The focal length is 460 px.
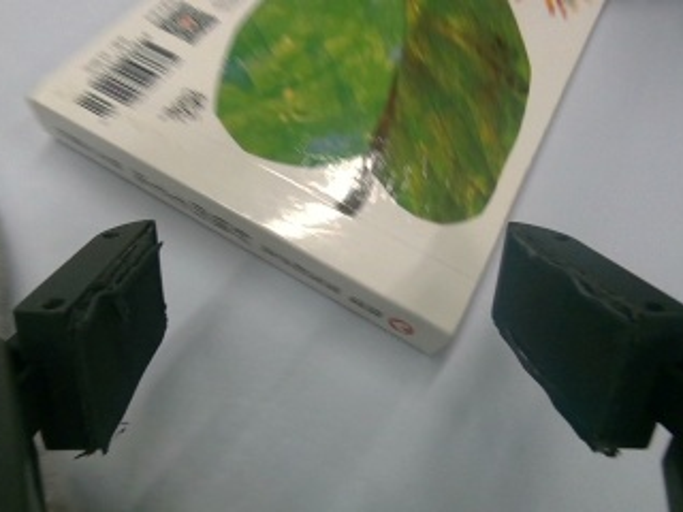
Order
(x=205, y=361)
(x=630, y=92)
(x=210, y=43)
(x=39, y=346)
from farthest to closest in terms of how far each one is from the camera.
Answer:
(x=630, y=92)
(x=210, y=43)
(x=205, y=361)
(x=39, y=346)

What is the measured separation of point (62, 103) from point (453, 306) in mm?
120

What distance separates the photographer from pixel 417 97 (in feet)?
0.46

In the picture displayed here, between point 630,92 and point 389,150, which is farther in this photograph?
point 630,92

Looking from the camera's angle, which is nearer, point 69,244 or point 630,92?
point 69,244

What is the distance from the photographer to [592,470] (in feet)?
0.39

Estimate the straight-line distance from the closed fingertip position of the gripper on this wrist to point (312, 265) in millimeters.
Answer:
10

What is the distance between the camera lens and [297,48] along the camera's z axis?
14.2 centimetres

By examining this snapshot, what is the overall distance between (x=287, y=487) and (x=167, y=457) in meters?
0.03

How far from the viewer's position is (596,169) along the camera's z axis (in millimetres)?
156

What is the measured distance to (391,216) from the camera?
0.12 metres

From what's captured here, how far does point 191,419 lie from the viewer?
0.11m

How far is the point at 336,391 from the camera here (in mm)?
117

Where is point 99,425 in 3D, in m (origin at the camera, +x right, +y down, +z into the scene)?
(-0.038, 0.027, 0.069)

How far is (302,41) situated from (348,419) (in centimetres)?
11.2

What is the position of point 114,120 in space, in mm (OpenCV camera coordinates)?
(-63, -38, 123)

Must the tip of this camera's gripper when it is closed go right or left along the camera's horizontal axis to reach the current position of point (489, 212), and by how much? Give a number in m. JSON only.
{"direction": "right", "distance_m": 0.039}

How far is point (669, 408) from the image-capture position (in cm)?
7.1

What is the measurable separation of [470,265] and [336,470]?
0.06 meters

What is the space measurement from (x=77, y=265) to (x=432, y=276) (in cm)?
7.9

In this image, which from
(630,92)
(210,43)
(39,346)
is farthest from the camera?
(630,92)

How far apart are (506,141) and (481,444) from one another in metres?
0.08

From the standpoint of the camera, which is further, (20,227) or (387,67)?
(387,67)

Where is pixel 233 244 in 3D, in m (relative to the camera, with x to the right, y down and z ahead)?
(-0.031, -0.003, 0.129)

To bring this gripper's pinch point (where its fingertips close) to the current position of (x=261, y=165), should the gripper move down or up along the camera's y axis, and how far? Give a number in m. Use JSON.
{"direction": "up", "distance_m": 0.026}

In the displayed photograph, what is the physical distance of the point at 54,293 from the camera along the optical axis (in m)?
0.07

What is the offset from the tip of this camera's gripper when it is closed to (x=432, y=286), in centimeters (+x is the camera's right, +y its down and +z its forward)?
(2.2, 0.6, 0.4)
